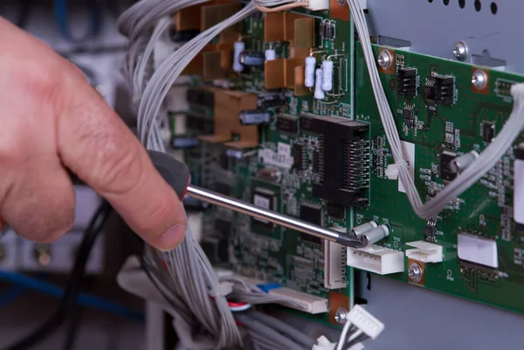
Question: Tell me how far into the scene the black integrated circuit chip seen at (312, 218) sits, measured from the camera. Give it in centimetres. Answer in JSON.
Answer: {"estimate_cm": 72.5}

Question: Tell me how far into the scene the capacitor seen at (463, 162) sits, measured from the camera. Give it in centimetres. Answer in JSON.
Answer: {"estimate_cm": 61.7}

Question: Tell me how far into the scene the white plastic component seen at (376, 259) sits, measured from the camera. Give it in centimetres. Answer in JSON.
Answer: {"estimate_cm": 67.6}

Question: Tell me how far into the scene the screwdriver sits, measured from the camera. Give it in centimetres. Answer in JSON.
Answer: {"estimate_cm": 67.3}

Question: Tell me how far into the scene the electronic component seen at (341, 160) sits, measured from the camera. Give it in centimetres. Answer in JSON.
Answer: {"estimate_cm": 69.0}

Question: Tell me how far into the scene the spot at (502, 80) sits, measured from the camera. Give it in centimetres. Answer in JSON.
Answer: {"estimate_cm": 61.4}

